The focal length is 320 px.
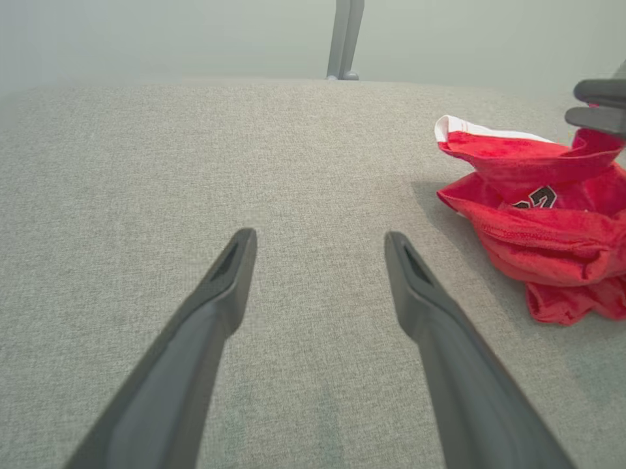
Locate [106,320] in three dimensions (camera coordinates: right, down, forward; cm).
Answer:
(-12.2, 5.1, 18.3)

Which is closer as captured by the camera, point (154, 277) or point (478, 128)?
point (154, 277)

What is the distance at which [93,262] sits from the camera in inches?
8.01

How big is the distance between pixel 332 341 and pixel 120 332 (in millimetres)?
125

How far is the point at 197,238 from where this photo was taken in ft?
0.733

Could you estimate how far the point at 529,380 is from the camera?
200 mm

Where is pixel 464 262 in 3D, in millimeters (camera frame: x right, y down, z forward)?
(114, 21, 240)

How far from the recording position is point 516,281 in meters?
0.237

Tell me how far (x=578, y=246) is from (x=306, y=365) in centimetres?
18.0

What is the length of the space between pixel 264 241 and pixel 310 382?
0.098 metres

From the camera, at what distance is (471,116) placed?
38.0cm

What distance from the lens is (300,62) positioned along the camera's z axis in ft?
2.131

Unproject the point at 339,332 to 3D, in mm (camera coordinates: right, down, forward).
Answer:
(16, 61, 198)

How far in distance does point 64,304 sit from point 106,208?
0.077 meters

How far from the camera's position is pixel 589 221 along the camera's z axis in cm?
19.8

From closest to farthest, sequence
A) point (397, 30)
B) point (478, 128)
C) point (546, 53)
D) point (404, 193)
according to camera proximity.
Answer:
point (478, 128), point (404, 193), point (397, 30), point (546, 53)

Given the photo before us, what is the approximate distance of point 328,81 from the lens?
0.411 metres

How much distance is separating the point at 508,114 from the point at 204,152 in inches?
14.84

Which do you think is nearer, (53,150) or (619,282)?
(619,282)

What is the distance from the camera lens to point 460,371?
0.064 metres

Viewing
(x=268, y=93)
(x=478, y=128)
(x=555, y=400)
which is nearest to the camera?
(x=555, y=400)

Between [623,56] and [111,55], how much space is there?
131.4 cm

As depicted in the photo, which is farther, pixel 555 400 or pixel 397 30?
pixel 397 30
